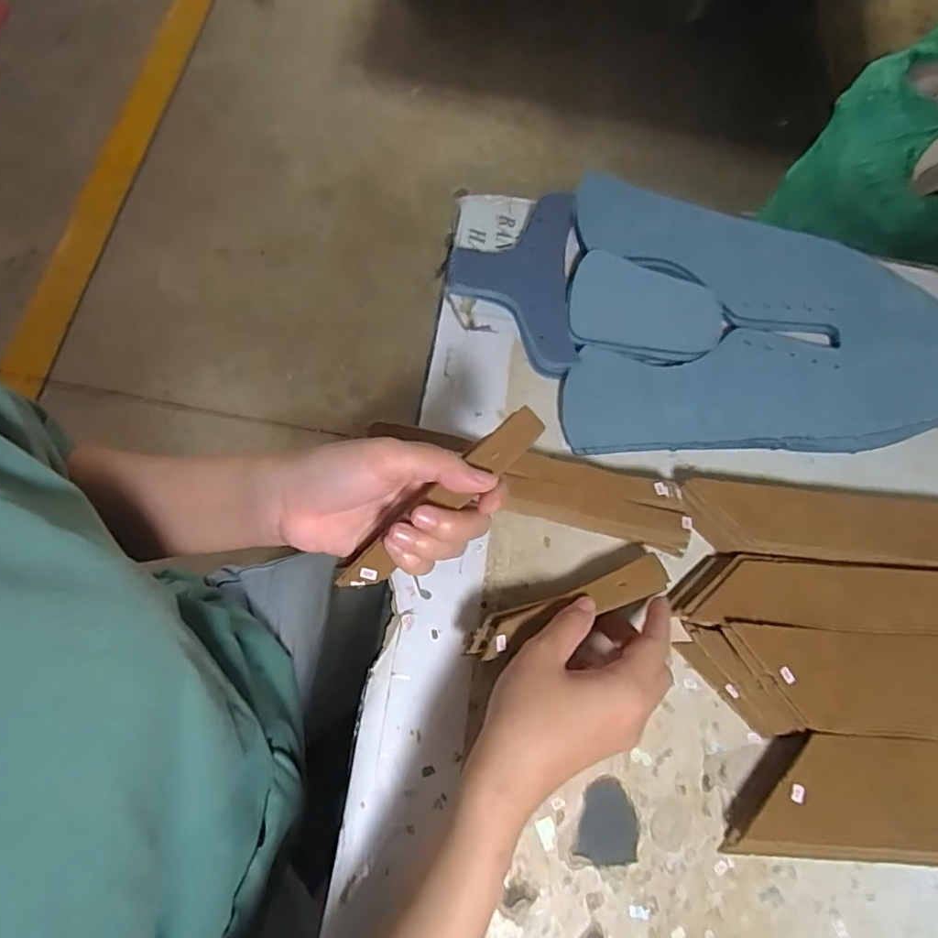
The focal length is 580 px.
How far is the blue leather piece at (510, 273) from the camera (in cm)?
42.2
